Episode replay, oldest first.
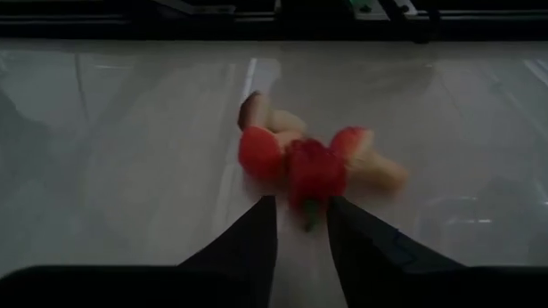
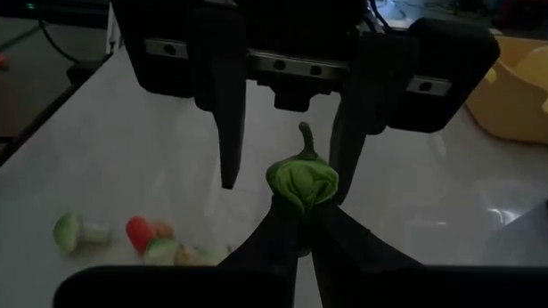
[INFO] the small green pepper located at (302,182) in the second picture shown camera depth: 10 cm.
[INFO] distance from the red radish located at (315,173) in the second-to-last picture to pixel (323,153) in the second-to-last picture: 1 cm.
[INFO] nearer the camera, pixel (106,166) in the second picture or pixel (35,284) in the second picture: Pixel (35,284) in the second picture.
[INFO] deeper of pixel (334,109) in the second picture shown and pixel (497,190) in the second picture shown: Pixel (334,109) in the second picture shown.
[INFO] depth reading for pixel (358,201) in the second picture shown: 26 cm.
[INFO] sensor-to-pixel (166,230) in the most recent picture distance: 21 cm.
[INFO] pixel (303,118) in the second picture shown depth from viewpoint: 35 cm.
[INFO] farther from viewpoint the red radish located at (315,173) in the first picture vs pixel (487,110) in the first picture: Pixel (487,110) in the first picture.
